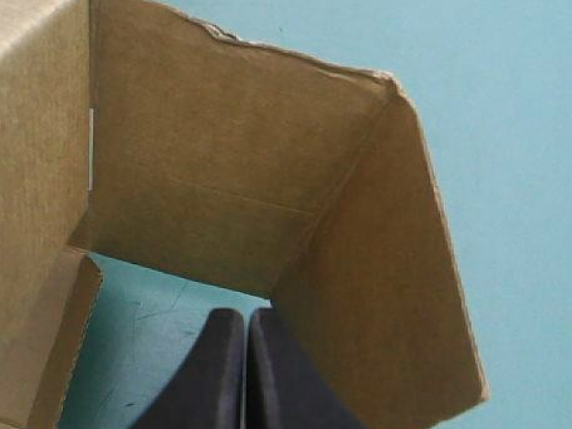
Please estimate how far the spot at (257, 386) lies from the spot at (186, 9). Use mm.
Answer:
380mm
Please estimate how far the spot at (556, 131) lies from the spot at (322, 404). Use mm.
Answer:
431mm
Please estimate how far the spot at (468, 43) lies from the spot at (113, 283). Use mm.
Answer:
310mm
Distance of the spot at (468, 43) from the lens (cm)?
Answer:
47.2cm
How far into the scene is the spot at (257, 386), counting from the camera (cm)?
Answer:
9.7cm
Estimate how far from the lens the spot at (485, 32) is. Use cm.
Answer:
47.8cm
